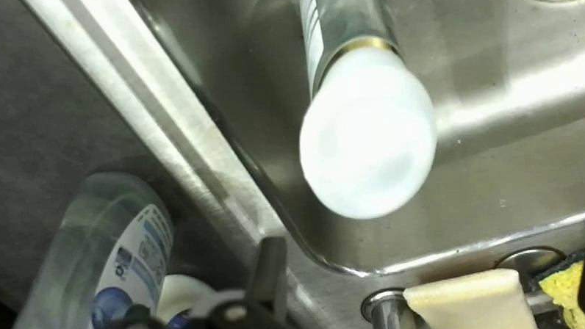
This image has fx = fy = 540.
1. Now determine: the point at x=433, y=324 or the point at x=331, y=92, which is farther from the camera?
The point at x=433, y=324
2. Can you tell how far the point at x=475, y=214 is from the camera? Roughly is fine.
15 inches
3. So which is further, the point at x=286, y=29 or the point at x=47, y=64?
The point at x=286, y=29
